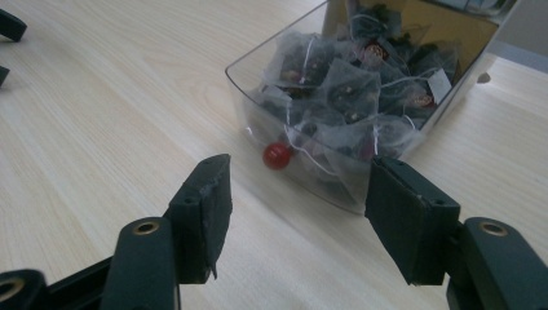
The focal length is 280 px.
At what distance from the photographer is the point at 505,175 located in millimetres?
225

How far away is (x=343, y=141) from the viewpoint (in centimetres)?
15.5

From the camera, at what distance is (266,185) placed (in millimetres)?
198

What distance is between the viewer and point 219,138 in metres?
0.226

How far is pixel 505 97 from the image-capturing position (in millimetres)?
306

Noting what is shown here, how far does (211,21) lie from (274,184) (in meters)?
0.280

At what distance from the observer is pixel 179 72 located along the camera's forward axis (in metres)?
0.286

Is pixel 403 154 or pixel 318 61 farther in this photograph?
pixel 318 61

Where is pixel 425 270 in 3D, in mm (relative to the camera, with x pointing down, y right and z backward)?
(30, 40, -73)

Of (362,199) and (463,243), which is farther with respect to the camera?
(362,199)

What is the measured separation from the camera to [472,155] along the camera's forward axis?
9.34 inches

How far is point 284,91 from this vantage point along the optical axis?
20.2 cm

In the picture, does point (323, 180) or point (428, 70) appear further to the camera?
point (428, 70)

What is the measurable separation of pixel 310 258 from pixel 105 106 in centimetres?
21.1

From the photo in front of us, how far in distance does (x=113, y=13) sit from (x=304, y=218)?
37.5 cm

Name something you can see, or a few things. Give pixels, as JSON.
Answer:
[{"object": "clear drawer", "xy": [336, 102]}]

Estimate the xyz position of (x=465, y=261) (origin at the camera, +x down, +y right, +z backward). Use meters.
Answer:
(0.024, 0.043, -0.062)

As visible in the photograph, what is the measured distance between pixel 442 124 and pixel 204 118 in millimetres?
219
